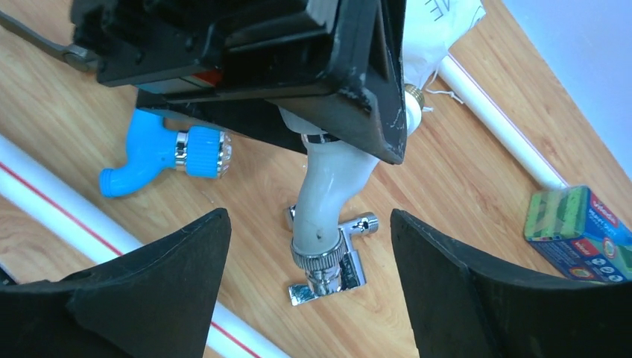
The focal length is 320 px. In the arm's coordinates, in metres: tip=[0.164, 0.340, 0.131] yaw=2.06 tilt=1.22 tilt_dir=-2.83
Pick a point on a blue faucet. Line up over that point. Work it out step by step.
Blue faucet: at (194, 151)
Spot straight below the gripper: (300, 215)
Error right in the image ≈ -0.044 m
Error up in the image ≈ 0.056 m
Image right, in the arm's axes = (cos(yaw), sin(yaw)) = (cos(2.06), sin(2.06)) = (-0.470, 0.883)
Image up, in the arm's axes = (-sin(yaw), cos(yaw)) = (-0.883, -0.470)
Move = error right × image right + error up × image up = -0.044 × (-0.470, 0.883) + 0.056 × (-0.883, -0.470) = (-0.029, -0.065) m
New position = tip + move = (0.164, 0.340) + (-0.029, -0.065) = (0.135, 0.275) m
Distance to move = √((-0.029)² + (-0.065)²) = 0.071 m
Lined up to begin with (within 0.02 m)? 0.071 ≥ 0.02, so no
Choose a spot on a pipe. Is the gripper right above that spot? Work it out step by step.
Pipe: at (33, 189)
Spot straight below the gripper: (300, 215)
Error right in the image ≈ -0.128 m
Error up in the image ≈ 0.021 m
Image right, in the arm's axes = (cos(yaw), sin(yaw)) = (cos(2.06), sin(2.06)) = (-0.470, 0.883)
Image up, in the arm's axes = (-sin(yaw), cos(yaw)) = (-0.883, -0.470)
Move = error right × image right + error up × image up = -0.128 × (-0.470, 0.883) + 0.021 × (-0.883, -0.470) = (0.042, -0.123) m
New position = tip + move = (0.164, 0.340) + (0.042, -0.123) = (0.206, 0.217) m
Distance to move = √(0.042² + (-0.123)²) = 0.130 m
Lined up (within 0.02 m)? 0.130 ≥ 0.02, so no
